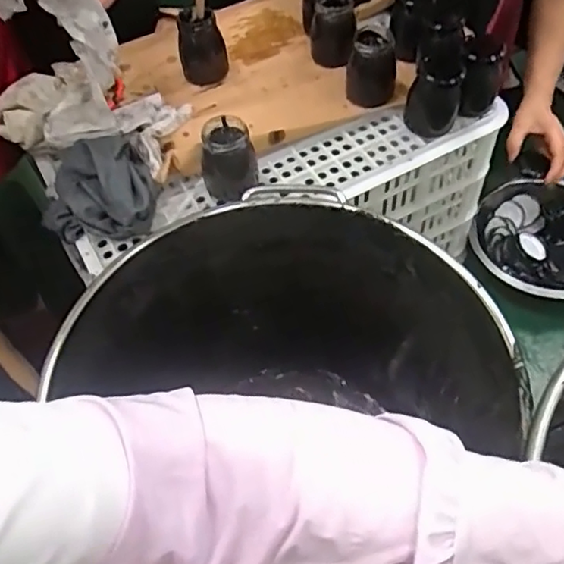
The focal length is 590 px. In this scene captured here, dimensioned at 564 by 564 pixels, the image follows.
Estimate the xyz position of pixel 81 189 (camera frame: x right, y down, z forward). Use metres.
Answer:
(-0.242, -0.111, 0.718)

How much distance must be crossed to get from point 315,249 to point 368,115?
0.760ft

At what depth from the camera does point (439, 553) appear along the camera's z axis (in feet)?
0.927

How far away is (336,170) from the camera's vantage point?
0.769 m

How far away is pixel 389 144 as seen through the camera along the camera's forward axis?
790mm

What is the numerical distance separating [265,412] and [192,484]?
5.5 cm

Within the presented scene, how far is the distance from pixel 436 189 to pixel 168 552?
2.242ft

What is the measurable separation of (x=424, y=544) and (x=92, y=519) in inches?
6.02

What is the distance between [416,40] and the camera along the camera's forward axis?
81.8cm

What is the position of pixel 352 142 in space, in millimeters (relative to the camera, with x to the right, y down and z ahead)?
(96, -189, 805)

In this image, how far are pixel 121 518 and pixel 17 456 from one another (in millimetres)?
52

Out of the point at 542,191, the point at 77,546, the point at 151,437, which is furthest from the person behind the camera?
the point at 542,191

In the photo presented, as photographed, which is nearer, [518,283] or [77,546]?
[77,546]

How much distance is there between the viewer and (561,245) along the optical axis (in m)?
0.994

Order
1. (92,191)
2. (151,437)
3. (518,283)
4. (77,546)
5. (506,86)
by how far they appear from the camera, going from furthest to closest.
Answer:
(506,86), (518,283), (92,191), (151,437), (77,546)

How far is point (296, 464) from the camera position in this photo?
291mm

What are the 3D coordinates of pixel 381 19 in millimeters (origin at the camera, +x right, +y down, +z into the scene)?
(159, -420, 950)

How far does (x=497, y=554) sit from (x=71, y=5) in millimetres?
646

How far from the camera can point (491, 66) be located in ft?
2.450

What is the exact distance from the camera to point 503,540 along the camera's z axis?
281mm

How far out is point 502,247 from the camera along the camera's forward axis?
0.997 meters

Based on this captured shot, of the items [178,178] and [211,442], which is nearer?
[211,442]

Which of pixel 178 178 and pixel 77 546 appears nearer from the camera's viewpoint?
pixel 77 546
